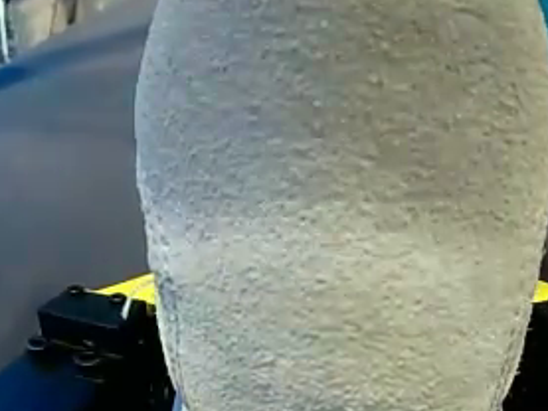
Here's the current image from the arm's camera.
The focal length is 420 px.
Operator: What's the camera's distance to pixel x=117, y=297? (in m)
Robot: 0.088
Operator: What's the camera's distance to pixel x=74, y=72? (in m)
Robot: 0.377
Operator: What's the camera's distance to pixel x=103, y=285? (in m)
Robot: 0.159
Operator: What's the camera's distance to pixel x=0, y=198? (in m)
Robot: 0.209
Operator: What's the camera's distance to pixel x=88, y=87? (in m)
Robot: 0.336
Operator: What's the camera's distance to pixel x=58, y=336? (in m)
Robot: 0.076
